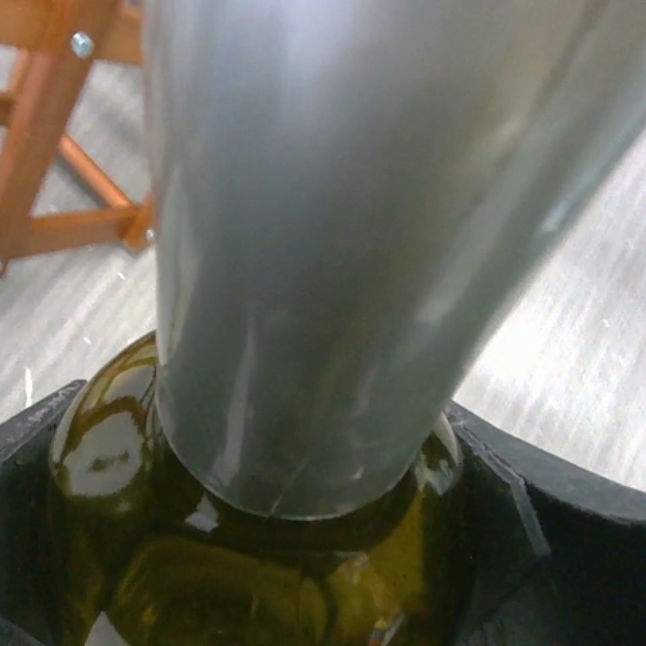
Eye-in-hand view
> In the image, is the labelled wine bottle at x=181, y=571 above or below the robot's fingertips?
below
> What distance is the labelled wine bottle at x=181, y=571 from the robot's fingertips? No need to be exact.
7 centimeters
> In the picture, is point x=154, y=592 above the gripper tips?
no
